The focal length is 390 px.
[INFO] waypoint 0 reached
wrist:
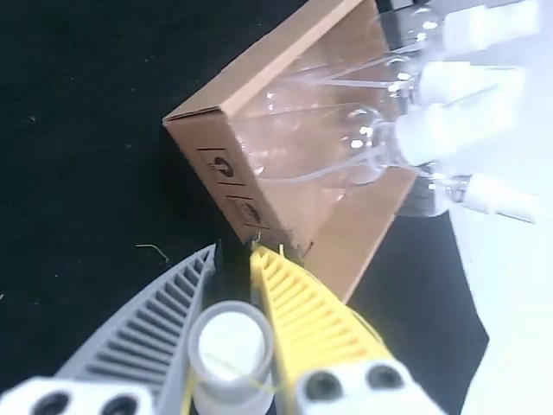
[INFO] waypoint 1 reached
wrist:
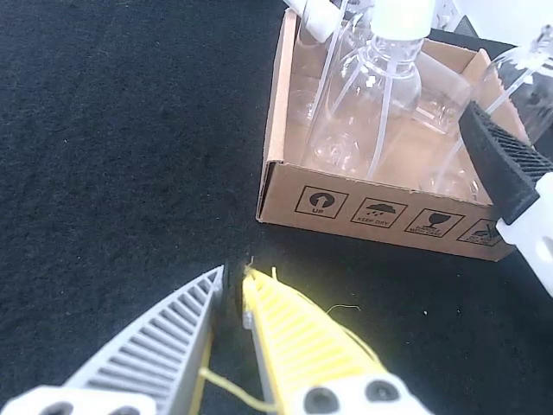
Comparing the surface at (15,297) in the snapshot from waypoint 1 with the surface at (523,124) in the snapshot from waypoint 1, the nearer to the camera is the surface at (15,297) in the snapshot from waypoint 1.
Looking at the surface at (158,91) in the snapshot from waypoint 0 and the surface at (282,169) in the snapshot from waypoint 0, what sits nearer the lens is the surface at (158,91) in the snapshot from waypoint 0.
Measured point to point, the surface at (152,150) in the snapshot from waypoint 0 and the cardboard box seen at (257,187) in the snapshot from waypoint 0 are 61mm apart.
